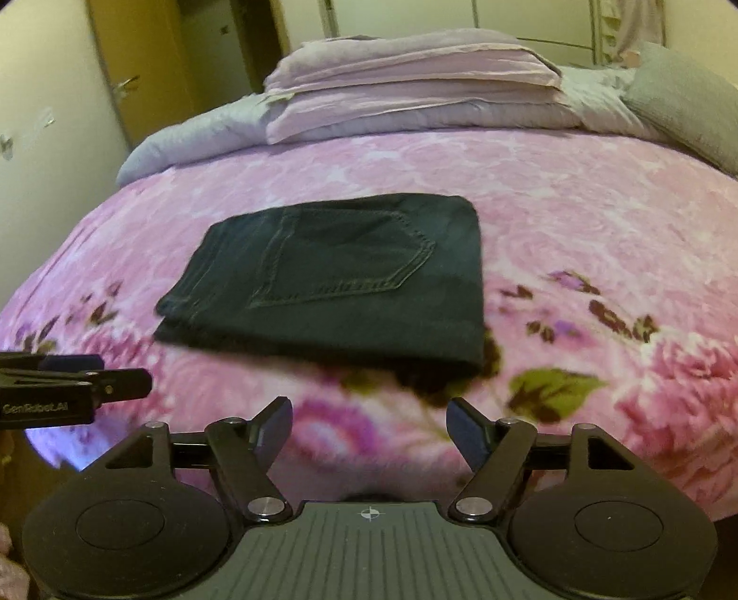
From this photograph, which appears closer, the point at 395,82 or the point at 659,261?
the point at 659,261

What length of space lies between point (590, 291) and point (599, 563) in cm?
32.0

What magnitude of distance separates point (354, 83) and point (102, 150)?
5.626 feet

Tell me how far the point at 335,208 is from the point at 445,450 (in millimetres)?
296

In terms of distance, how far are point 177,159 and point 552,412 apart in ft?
3.74

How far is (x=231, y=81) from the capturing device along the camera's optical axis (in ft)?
8.34

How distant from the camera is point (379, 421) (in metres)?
0.24

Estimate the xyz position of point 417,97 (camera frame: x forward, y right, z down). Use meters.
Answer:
(0.735, 0.113, -0.475)

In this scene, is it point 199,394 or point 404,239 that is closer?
point 199,394

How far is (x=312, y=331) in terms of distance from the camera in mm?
279

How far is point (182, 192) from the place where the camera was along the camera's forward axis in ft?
2.52

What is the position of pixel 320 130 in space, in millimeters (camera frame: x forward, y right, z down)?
(813, -119, -423)

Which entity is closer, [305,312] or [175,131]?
[305,312]

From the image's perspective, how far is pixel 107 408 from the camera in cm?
28.1

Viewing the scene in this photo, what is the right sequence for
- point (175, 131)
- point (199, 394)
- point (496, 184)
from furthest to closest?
point (175, 131) → point (496, 184) → point (199, 394)

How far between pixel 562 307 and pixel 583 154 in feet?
1.70

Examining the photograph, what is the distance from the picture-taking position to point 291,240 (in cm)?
37.8

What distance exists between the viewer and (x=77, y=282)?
51.0 cm

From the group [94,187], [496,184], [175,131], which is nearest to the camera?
[496,184]

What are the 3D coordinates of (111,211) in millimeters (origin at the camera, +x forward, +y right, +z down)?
(790, -720, -265)

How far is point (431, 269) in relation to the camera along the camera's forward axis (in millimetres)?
324

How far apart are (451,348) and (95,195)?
214.3 cm

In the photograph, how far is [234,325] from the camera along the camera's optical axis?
11.67 inches
